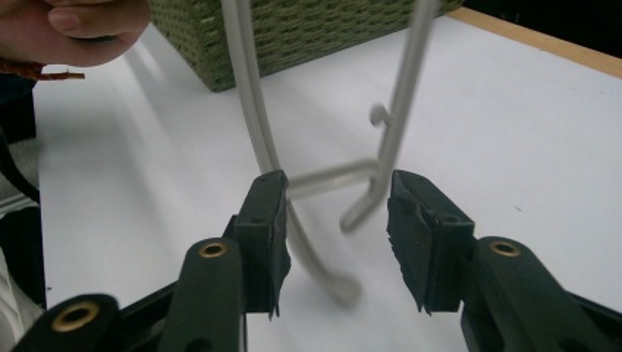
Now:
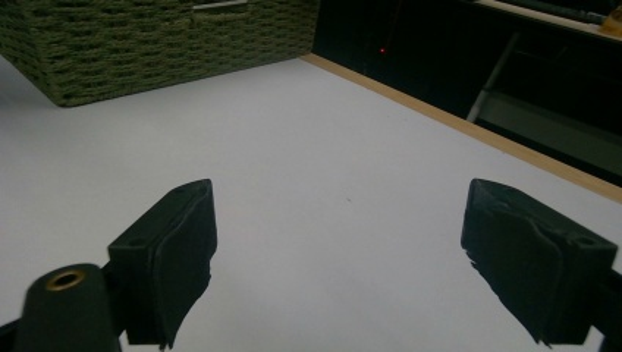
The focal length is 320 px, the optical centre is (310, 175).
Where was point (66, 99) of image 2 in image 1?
[217, 83]
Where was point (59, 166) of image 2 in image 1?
[213, 153]
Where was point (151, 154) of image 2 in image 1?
[291, 142]
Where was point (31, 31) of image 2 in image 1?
[191, 22]
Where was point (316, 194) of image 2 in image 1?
[473, 198]
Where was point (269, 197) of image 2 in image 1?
hidden
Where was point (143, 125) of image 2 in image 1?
[282, 108]
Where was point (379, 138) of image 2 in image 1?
[559, 121]
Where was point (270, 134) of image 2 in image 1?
[415, 117]
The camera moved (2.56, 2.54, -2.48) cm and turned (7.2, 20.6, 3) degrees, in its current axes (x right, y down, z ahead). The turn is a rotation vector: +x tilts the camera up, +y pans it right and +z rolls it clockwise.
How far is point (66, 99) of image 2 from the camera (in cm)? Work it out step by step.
Match in image 1: (217, 83)
Lens distortion: small
Corrected for the turn = (217, 83) rotated by (-7.2, -20.6, -3) degrees = (71, 121)
Disparity in y = 121 − 99 = 22 px
Pixels from centre = 121 − 175 = -54 px
Depth = (focal length × move down − pixels from centre × move ahead) / disparity = (320 × 2.54 − (-54) × (-2.48)) / 22 = (812.8 − 133.92) / 22 = 678.88 / 22 = 30.9 cm
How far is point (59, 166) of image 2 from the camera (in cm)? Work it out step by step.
Match in image 1: (213, 153)
Lens distortion: small
Corrected for the turn = (213, 153) rotated by (-7.2, -20.6, -3) degrees = (64, 203)
Disparity in y = 203 − 166 = 37 px
Pixels from centre = 203 − 175 = 28 px
Depth = (focal length × move down − pixels from centre × move ahead) / disparity = (320 × 2.54 − 28 × (-2.48)) / 37 = (812.8 − (-69.44)) / 37 = 882.24 / 37 = 23.8 cm
